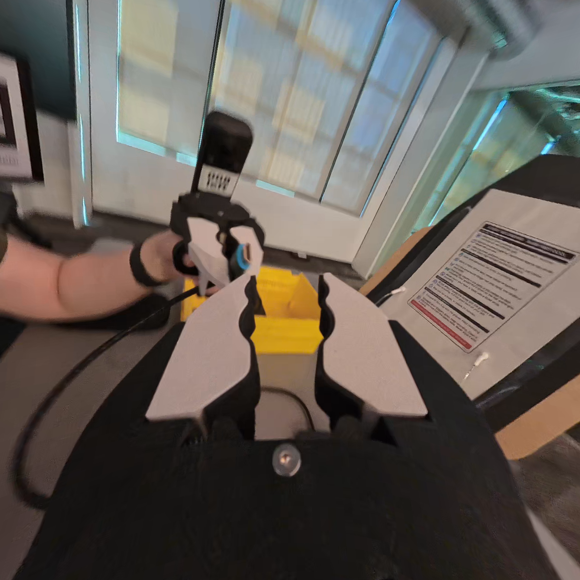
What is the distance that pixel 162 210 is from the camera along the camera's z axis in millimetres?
2648

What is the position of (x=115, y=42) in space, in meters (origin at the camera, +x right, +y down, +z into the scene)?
(-1.392, -1.971, 1.938)

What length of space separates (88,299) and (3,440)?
184 millimetres

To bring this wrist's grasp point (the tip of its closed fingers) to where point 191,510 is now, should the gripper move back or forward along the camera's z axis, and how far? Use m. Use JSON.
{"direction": "back", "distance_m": 0.102}

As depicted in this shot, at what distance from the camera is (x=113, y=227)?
234.1 centimetres

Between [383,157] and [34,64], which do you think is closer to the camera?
[34,64]

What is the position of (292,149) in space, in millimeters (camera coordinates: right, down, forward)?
(33, -1622, 2813)

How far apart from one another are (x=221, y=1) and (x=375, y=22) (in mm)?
1509

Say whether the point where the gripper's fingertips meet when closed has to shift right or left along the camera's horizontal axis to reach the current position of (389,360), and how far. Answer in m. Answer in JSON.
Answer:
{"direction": "right", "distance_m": 0.033}

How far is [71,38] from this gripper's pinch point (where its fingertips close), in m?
1.476

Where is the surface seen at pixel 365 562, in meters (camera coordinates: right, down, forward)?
(0.012, 0.043, 0.038)

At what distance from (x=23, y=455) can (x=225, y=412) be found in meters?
0.356

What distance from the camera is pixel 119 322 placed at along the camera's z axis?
43.4cm

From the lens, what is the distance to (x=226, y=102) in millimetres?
2393

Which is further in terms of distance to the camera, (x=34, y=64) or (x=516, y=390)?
(x=34, y=64)

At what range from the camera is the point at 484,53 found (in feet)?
8.141

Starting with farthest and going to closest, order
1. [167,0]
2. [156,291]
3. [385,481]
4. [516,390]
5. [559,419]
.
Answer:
1. [167,0]
2. [156,291]
3. [516,390]
4. [559,419]
5. [385,481]

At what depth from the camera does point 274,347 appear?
50.0 cm

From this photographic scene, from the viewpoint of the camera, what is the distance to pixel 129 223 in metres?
2.519

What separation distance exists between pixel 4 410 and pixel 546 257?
699 mm

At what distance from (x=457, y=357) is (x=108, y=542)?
0.417 meters

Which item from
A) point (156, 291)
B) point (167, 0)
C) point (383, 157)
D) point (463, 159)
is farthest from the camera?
point (463, 159)

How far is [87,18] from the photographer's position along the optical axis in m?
1.781

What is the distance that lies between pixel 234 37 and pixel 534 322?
120.57 inches

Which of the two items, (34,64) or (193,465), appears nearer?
(193,465)

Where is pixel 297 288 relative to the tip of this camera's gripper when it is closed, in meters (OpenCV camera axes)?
(0.022, 0.002, 0.521)

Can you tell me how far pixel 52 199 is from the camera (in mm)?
2123
